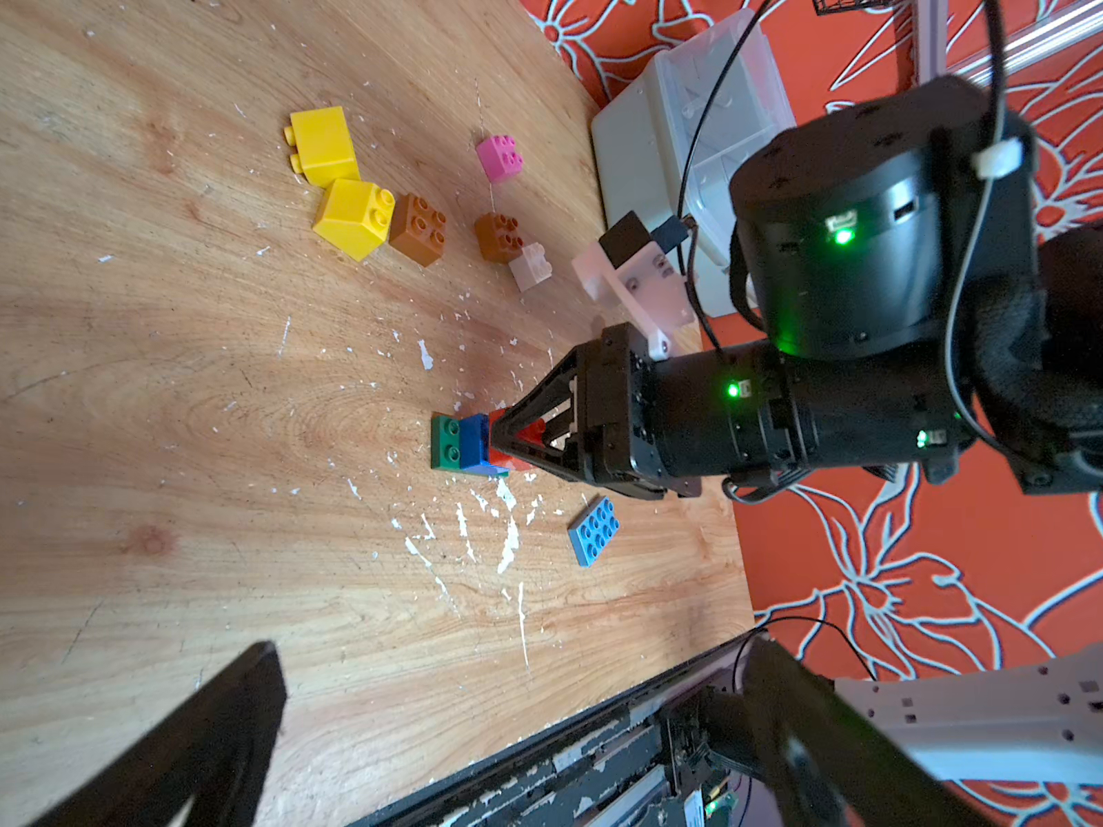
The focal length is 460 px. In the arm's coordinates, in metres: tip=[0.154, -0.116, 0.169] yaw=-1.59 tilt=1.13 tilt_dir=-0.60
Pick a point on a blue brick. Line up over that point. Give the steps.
Blue brick: pixel (595, 526)
Going straight down, the gripper lands at: (218, 634)
Gap right in the picture ≈ 0.281 m
Gap up in the picture ≈ 0.069 m
Picture right, in the arm's axes = (cos(yaw), sin(yaw)) = (cos(-1.59), sin(-1.59)) = (-0.019, -1.000)
Picture up, in the arm's axes = (-sin(yaw), cos(yaw)) = (1.000, -0.019)
Move = gap right × picture right + gap up × picture up = 0.281 × (-0.019, -1.000) + 0.069 × (1.000, -0.019) = (0.064, -0.282) m
Goal = tip + move = (0.154, -0.116) + (0.064, -0.282) = (0.218, -0.398) m
Distance to move = √(0.064² + (-0.282)²) = 0.289 m
Lined up before moving (within 0.02 m)? 0.289 ≥ 0.02, so no
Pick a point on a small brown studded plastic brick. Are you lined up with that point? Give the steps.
Small brown studded plastic brick: pixel (495, 228)
Going straight down, the gripper lands at: (218, 634)
Gap right in the picture ≈ 0.140 m
Gap up in the picture ≈ 0.277 m
Picture right, in the arm's axes = (cos(yaw), sin(yaw)) = (cos(-1.59), sin(-1.59)) = (-0.019, -1.000)
Picture up, in the arm's axes = (-sin(yaw), cos(yaw)) = (1.000, -0.019)
Move = gap right × picture right + gap up × picture up = 0.140 × (-0.019, -1.000) + 0.277 × (1.000, -0.019) = (0.274, -0.145) m
Goal = tip + move = (0.154, -0.116) + (0.274, -0.145) = (0.428, -0.261) m
Distance to move = √(0.274² + (-0.145)²) = 0.310 m
Lined up (within 0.02 m)? 0.310 ≥ 0.02, so no
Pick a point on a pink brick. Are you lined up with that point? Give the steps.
Pink brick: pixel (499, 156)
Going straight down, the gripper lands at: (218, 634)
Gap right in the picture ≈ 0.142 m
Gap up in the picture ≈ 0.352 m
Picture right, in the arm's axes = (cos(yaw), sin(yaw)) = (cos(-1.59), sin(-1.59)) = (-0.019, -1.000)
Picture up, in the arm's axes = (-sin(yaw), cos(yaw)) = (1.000, -0.019)
Move = gap right × picture right + gap up × picture up = 0.142 × (-0.019, -1.000) + 0.352 × (1.000, -0.019) = (0.349, -0.149) m
Goal = tip + move = (0.154, -0.116) + (0.349, -0.149) = (0.503, -0.265) m
Distance to move = √(0.349² + (-0.149)²) = 0.379 m
Lined up (within 0.02 m)? 0.379 ≥ 0.02, so no
